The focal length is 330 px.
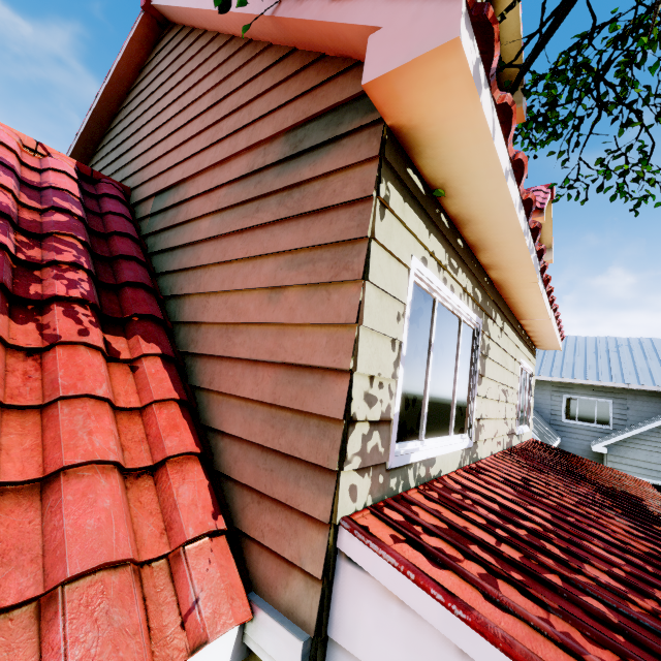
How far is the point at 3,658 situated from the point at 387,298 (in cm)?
215

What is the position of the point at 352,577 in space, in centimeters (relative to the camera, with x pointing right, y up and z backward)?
(10, -116, -154)

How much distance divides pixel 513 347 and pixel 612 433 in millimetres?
14938

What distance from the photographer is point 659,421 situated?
12719 mm

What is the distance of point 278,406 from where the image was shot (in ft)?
6.53

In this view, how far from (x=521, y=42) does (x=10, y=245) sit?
5.45 metres

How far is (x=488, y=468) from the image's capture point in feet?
11.8

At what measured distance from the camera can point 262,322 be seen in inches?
87.4

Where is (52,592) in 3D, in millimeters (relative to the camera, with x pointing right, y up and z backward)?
(-1082, -1018, -1285)

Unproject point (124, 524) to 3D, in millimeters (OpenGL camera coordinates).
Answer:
(-974, -916, -1562)

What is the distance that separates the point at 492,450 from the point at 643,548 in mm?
1850

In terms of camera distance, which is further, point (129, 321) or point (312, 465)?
point (129, 321)

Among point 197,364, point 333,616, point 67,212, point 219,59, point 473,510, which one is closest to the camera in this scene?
point 333,616

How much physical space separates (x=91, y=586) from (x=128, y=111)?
6174mm

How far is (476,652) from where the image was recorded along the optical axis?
120cm

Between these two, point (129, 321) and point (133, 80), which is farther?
point (133, 80)

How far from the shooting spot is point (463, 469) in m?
3.21

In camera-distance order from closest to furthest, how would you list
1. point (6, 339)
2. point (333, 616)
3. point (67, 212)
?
point (333, 616) → point (6, 339) → point (67, 212)

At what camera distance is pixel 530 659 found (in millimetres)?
1117

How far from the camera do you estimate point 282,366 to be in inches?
80.2

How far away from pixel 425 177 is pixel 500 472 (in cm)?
315

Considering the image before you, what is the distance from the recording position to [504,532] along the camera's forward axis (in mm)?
2102

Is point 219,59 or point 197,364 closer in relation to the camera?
point 197,364
